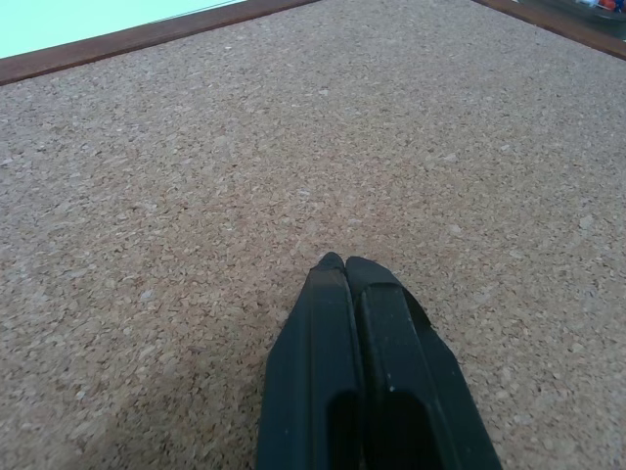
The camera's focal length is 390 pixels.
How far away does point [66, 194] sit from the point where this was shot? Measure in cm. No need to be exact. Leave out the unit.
12
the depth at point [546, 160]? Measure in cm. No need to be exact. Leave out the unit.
15
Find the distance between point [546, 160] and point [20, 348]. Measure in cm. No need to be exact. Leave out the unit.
18
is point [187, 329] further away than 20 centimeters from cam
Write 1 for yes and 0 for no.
0
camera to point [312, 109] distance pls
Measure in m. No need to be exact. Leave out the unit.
0.16
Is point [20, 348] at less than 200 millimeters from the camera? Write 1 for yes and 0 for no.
1
